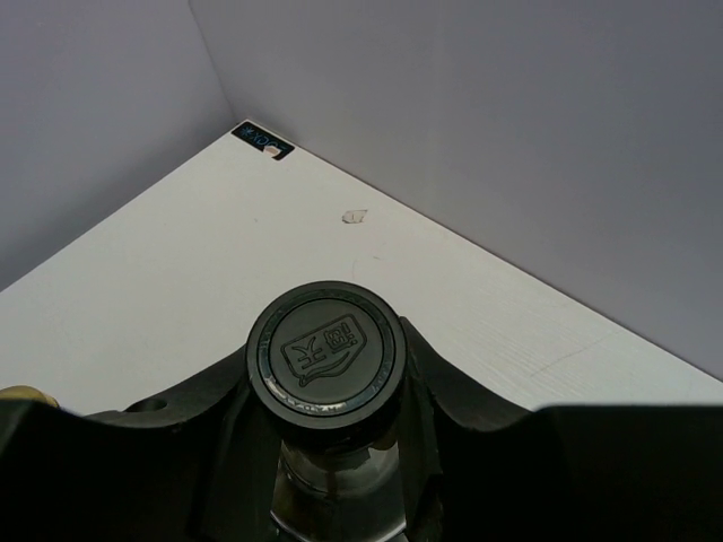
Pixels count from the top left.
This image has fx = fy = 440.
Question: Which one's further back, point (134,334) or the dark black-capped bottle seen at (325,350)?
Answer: point (134,334)

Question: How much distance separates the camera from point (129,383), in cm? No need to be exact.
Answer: 44

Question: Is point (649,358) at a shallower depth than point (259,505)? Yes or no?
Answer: No.

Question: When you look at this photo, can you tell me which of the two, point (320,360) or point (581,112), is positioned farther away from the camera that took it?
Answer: point (581,112)

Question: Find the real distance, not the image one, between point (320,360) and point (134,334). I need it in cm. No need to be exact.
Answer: 44

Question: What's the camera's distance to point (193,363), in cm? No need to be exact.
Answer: 45

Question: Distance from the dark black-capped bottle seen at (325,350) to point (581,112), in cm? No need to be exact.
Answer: 30

